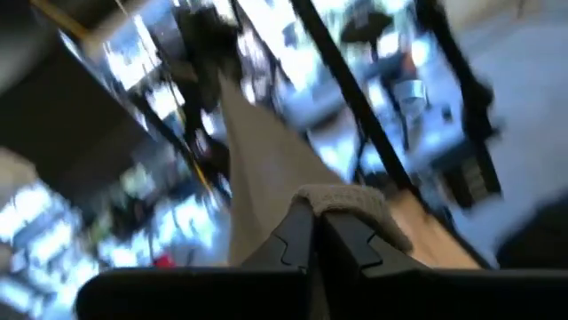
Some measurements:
1. How far into the scene is pixel (74, 202), counting from the camera? Answer in metres. Round it.
2.9 meters.
2. How much distance separates the camera from pixel (407, 177)? Answer in metres. Round it.
0.7 meters.
3. Could you figure out which of pixel (96, 46) and pixel (466, 251) is farther away?
Pixel (96, 46).
4. Distance of pixel (12, 215) from the lens? Answer in metres. Round it.
2.8 meters.
5. Please tell me the depth of pixel (77, 49) as seen from the camera. Answer in metres. Round it.
2.5 meters.
6. Can you estimate how far pixel (74, 202) is from pixel (93, 135)? Answer in metres. Round it.
0.7 meters.
7. More than 6 meters between the camera and pixel (93, 135)? True or false?
False.
